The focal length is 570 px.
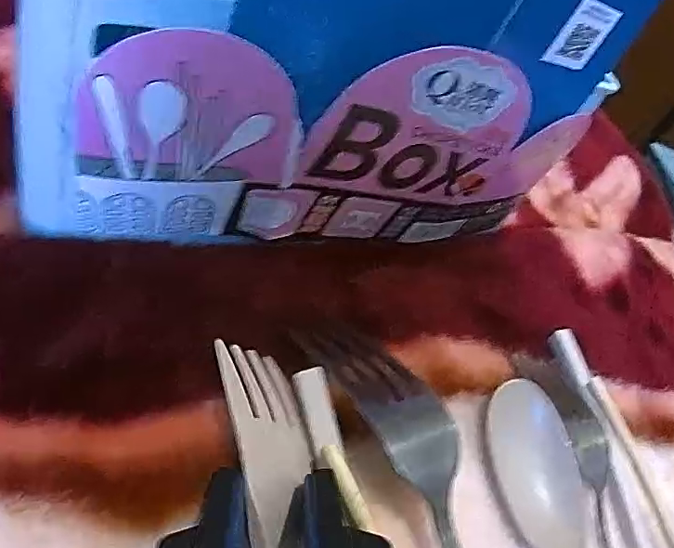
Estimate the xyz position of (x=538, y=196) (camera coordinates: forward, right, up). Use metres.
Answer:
(0.299, 0.111, 0.044)

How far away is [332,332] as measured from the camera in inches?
6.34

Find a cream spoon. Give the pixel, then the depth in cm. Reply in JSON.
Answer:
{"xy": [530, 455], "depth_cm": 15.6}

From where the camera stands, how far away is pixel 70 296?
0.136 metres

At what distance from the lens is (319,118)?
0.446 feet

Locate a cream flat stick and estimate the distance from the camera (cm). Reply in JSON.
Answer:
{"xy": [317, 409], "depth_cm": 13.7}

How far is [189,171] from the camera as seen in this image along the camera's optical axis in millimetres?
141

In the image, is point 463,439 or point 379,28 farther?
point 463,439

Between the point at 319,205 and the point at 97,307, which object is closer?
the point at 97,307

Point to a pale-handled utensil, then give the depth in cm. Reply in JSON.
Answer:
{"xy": [581, 371], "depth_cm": 19.1}

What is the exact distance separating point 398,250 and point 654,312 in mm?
146

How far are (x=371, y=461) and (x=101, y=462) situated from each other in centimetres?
6.7

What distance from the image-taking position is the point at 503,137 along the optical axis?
0.526ft

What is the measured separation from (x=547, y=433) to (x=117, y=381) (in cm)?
12.3

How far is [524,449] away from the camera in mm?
156

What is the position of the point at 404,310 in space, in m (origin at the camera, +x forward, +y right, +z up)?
(0.180, 0.021, -0.011)

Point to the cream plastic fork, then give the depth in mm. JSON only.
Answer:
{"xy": [263, 446], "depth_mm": 128}

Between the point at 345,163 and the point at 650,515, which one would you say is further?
the point at 650,515

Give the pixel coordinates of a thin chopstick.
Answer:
[351,492]

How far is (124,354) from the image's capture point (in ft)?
0.436

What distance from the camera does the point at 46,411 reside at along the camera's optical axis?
11.6cm

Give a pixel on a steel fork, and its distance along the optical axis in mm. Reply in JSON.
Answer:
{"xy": [419, 437], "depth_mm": 134}

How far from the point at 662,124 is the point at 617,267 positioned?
50.1 cm
